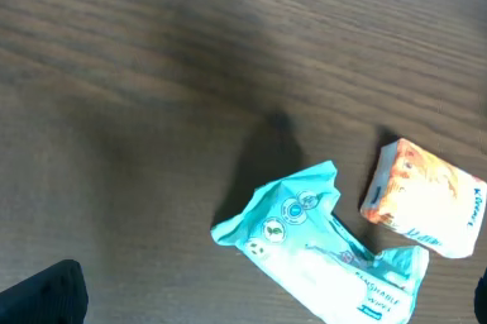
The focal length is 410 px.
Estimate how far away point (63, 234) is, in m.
0.216
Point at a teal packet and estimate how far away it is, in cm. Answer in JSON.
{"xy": [356, 286], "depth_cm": 21.2}
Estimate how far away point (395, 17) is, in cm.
32.9
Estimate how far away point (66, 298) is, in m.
0.092
